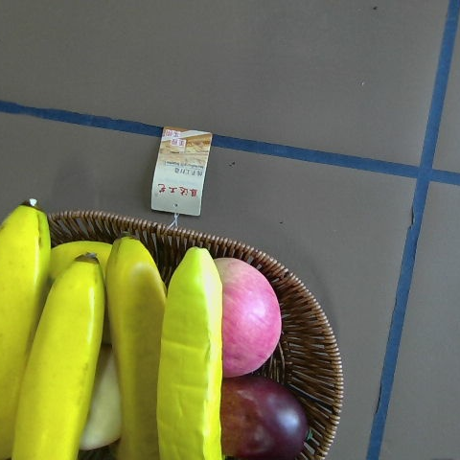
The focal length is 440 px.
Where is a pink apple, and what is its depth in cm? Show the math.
Pixel: (251, 309)
Edges: (246, 262), (254, 370)
Apparent span = √((254 − 246)² + (370 − 262)²) = 108 px
Real span ≈ 7.4 cm
Depth = focal length × real span / apparent span = 440 × 7.4 / 108 = 30.1 cm
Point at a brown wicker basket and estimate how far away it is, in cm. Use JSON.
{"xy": [307, 363], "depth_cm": 35.0}
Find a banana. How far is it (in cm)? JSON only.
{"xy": [12, 292], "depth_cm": 28.1}
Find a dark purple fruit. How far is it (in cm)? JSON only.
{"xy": [264, 422], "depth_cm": 31.3}
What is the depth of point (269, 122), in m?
0.37
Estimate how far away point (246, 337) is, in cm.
29.0
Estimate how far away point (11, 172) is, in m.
0.39
